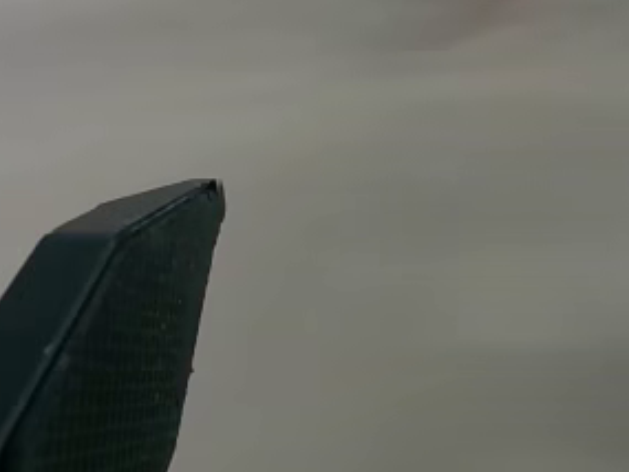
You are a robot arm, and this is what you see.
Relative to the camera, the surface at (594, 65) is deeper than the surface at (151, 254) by 154 mm.
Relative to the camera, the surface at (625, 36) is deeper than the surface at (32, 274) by 173 mm.
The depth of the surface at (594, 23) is 255 mm.
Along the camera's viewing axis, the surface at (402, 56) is 245 mm out.
